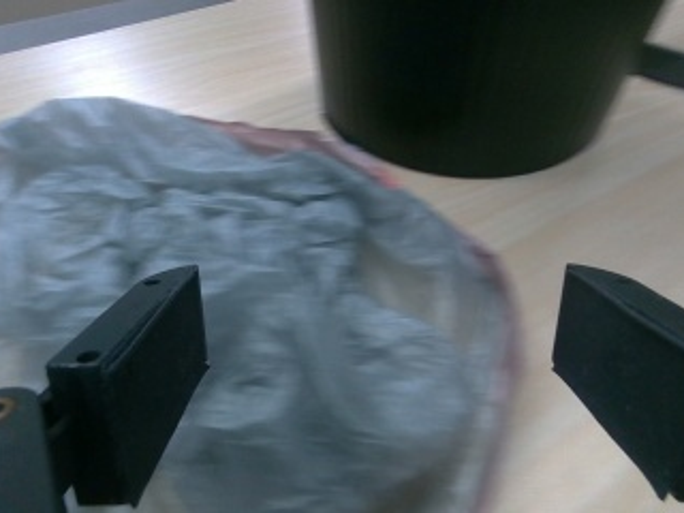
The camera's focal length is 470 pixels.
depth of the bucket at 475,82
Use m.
0.227 metres
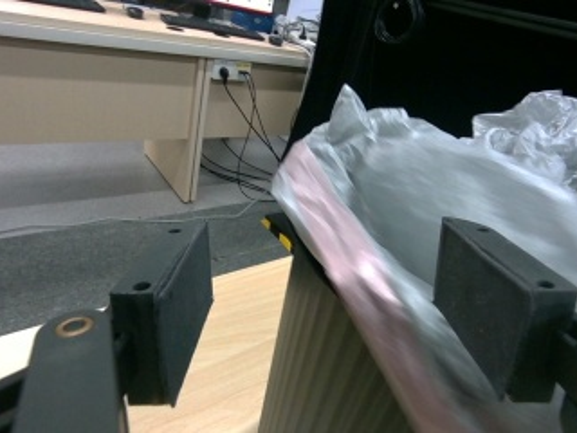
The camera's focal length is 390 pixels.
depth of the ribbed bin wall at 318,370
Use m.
0.196 metres
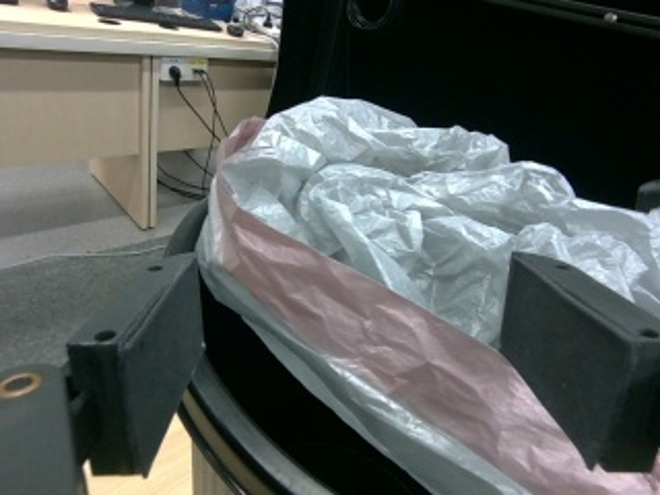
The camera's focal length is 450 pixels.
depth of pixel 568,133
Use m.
1.051 metres
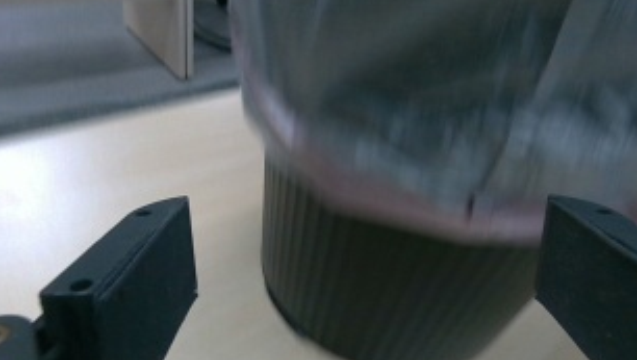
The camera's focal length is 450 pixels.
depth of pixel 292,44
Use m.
0.165 metres
